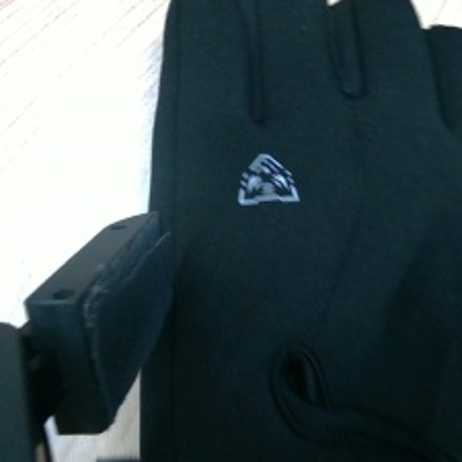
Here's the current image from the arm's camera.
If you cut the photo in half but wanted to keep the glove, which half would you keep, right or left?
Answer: right
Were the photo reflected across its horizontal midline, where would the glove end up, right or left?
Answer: right
